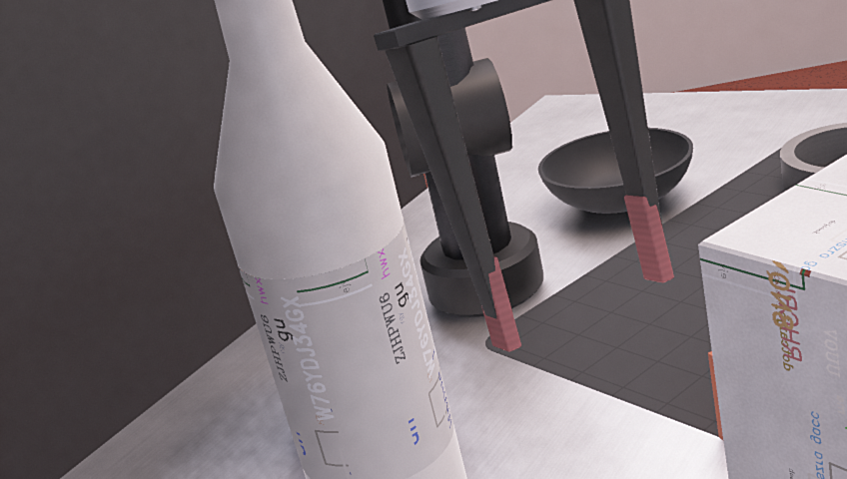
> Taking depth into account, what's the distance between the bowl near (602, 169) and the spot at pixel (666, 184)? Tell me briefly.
The distance is about 3.7 inches.
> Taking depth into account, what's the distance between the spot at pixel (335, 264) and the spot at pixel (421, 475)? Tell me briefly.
The distance is about 4.5 inches.
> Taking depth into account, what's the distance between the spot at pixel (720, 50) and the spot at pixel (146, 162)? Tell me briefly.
The distance is about 105.0 inches.
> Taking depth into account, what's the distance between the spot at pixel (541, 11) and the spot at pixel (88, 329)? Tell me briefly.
The distance is about 101.9 inches.
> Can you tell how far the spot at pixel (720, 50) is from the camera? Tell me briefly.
Its depth is about 129.2 inches.
